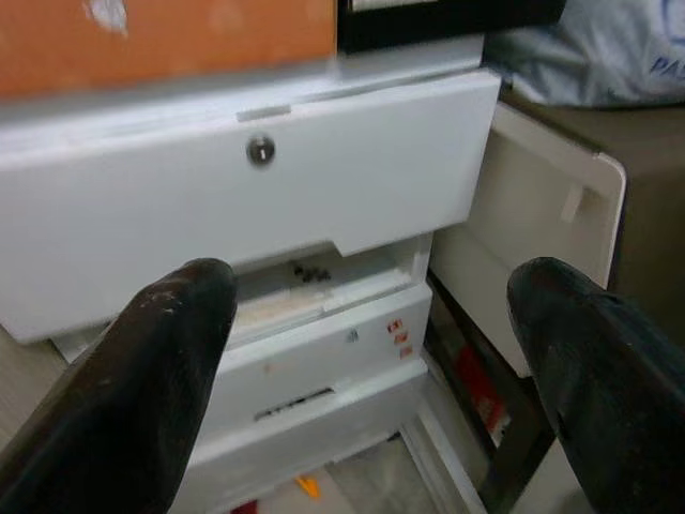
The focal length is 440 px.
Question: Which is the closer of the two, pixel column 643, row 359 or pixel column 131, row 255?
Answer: pixel column 643, row 359

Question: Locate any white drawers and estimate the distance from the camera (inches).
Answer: column 269, row 205, 13 in

